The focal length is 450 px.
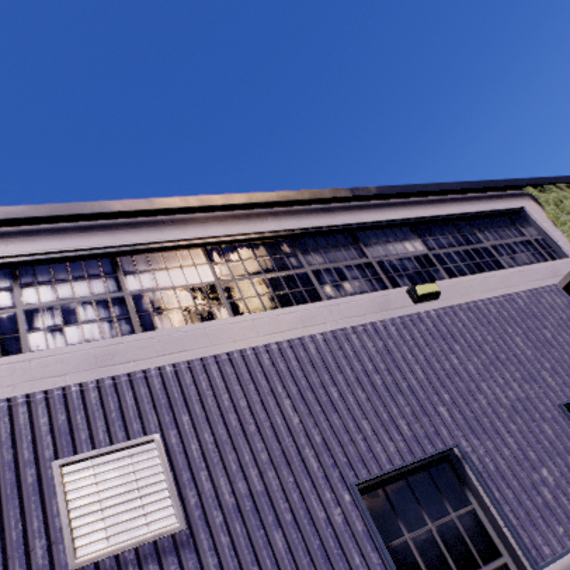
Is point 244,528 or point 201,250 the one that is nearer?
point 244,528

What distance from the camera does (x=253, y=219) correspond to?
7.25 m

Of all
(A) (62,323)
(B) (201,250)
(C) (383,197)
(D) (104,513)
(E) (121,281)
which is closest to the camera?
(D) (104,513)

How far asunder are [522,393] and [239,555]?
4.48 m

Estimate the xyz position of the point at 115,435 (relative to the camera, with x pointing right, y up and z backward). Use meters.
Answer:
(-1.71, -1.54, -4.38)

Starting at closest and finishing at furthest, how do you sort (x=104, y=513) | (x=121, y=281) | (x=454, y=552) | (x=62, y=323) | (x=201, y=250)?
(x=104, y=513) < (x=454, y=552) < (x=62, y=323) < (x=121, y=281) < (x=201, y=250)

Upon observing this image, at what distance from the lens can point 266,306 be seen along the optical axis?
627 cm

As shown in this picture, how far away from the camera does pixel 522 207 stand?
9692 mm

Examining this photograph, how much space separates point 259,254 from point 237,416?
2.83 meters

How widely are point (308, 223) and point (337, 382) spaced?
2988mm

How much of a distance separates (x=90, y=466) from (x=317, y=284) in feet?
13.1

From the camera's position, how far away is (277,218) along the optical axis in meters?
7.42

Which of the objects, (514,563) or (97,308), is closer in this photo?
(514,563)

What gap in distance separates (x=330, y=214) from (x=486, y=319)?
3.05 m

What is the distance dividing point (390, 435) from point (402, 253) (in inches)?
143

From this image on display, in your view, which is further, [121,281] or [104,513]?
[121,281]

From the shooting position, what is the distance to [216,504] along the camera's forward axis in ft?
13.6

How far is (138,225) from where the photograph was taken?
654 centimetres

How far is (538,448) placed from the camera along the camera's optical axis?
5.52m

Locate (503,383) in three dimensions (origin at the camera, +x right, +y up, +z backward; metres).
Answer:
(3.06, -1.40, -6.14)

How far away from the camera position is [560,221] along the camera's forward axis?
9.49 metres

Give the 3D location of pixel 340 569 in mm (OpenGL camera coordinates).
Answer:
(537, -2739, -3985)

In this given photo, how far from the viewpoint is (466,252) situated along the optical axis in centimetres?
835
